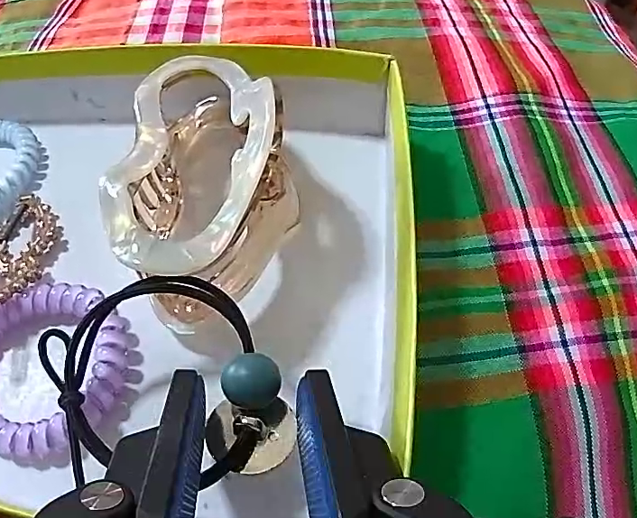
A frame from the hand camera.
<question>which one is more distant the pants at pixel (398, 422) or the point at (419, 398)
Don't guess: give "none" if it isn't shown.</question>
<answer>none</answer>
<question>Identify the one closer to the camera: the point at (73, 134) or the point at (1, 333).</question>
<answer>the point at (1, 333)</answer>
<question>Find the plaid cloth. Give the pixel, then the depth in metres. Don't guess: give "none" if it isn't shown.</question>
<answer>(567, 204), 0.18 m</answer>
